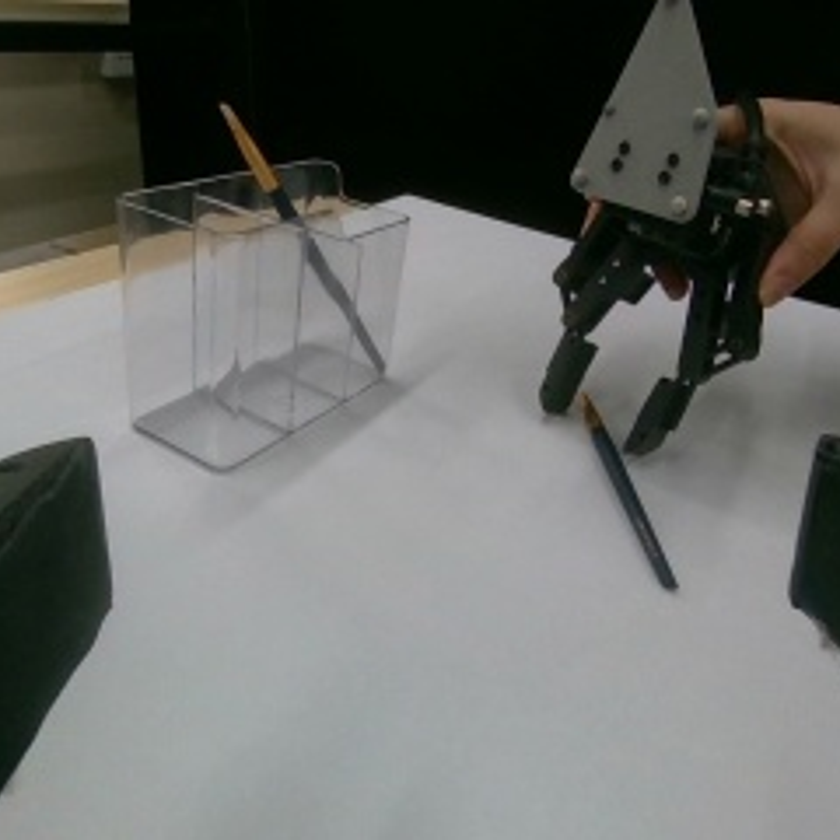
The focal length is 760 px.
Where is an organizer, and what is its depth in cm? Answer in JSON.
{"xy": [260, 288], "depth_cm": 28.4}
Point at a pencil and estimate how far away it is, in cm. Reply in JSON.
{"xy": [610, 456], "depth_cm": 34.5}
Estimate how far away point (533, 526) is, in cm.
30.4
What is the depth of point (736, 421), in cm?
40.1
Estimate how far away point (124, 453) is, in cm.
31.6
